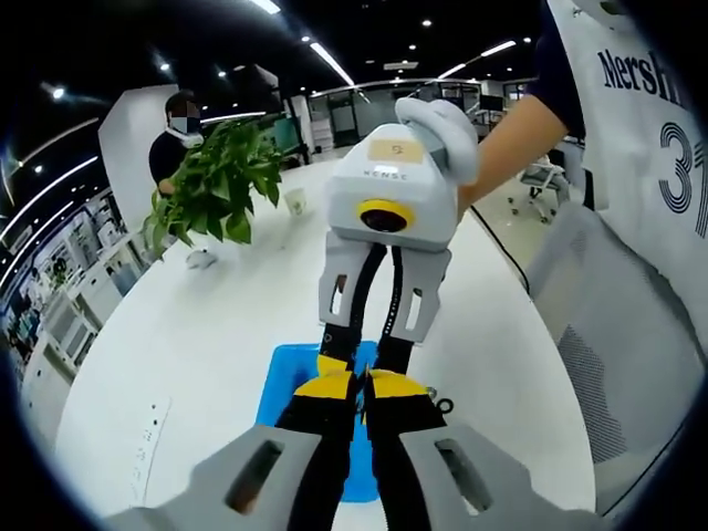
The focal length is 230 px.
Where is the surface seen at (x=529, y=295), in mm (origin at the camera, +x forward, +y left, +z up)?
(322, -294, -50)

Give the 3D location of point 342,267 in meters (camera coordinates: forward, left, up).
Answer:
(0.157, 0.011, 0.000)

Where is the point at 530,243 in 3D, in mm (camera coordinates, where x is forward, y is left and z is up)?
(1564, -1437, 192)

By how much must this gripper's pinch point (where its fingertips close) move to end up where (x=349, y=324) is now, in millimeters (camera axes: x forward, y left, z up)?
(32, 10, 21)

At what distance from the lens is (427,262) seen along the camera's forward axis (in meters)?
0.15

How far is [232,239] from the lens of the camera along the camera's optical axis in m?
0.46

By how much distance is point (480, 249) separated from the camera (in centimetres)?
42.1

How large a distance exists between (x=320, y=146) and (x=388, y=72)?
279.8cm

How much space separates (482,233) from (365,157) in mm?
459

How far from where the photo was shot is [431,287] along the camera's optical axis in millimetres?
143

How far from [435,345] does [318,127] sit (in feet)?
21.53

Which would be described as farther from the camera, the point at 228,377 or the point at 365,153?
the point at 228,377

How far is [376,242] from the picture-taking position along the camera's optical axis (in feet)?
0.51

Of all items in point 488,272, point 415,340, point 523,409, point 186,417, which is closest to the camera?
point 415,340

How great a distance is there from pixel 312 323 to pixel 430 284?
248 mm

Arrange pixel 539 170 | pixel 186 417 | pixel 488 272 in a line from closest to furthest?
pixel 186 417, pixel 488 272, pixel 539 170

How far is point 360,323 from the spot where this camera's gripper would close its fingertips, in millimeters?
43

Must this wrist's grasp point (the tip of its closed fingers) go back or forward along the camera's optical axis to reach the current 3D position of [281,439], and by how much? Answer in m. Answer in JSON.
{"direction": "back", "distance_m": 0.065}

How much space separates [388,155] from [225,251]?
0.67 m

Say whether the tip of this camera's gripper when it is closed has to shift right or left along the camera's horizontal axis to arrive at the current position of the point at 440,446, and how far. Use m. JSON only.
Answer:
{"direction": "right", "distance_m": 0.020}

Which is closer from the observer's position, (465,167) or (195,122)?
(465,167)

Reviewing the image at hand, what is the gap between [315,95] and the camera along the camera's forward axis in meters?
4.91

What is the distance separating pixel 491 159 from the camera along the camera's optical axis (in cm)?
18.6

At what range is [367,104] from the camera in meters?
5.03

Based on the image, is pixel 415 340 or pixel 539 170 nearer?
pixel 415 340

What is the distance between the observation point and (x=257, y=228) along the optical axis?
28.22 inches

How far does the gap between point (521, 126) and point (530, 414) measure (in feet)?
1.00
